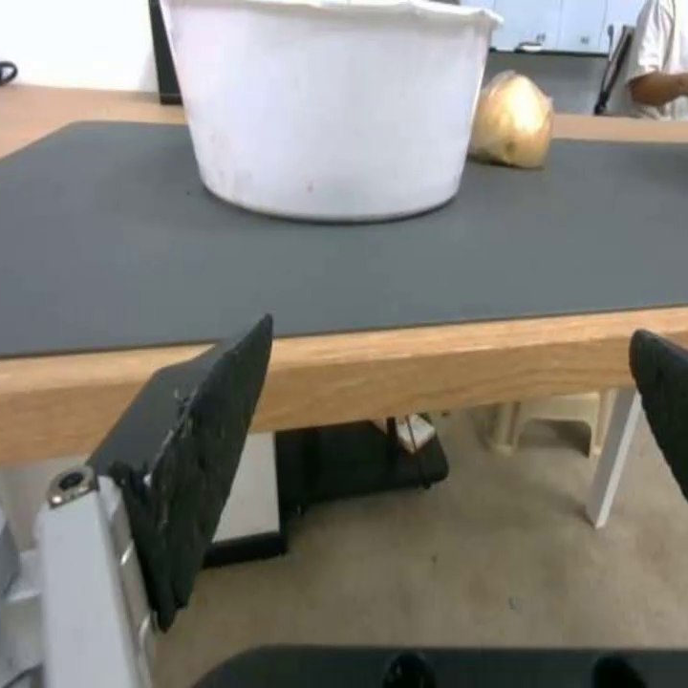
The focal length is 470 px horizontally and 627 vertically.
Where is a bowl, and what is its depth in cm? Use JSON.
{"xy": [328, 106], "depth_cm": 25.6}
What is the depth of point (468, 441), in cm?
145.9
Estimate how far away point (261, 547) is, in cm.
108.0
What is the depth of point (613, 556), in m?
1.164
